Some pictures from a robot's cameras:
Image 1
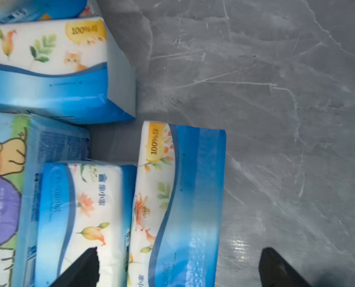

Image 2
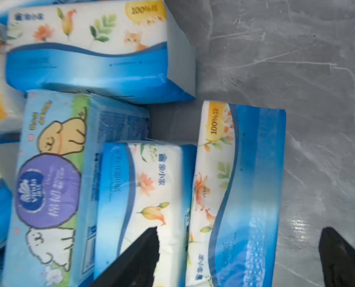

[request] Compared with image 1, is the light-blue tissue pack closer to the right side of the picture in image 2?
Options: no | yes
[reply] yes
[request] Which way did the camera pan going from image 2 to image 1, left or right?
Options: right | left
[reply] right
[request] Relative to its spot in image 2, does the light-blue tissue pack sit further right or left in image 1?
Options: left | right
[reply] left
